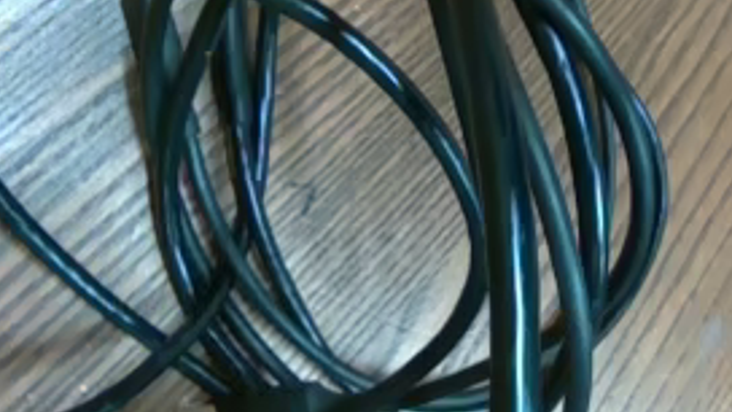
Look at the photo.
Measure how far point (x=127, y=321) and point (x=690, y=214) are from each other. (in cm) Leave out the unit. 18
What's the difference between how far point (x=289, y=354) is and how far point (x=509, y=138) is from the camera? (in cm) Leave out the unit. 14
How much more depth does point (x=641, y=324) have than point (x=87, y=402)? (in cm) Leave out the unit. 7
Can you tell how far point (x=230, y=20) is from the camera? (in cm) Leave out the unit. 21
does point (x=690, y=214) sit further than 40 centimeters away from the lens nope
